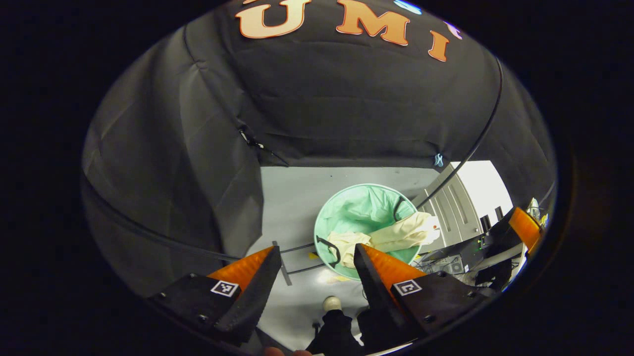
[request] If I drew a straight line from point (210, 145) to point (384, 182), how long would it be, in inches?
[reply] 48.6 in
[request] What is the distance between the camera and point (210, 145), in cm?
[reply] 64.6 cm
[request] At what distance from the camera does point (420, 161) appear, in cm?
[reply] 121.5 cm
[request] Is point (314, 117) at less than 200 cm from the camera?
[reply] yep
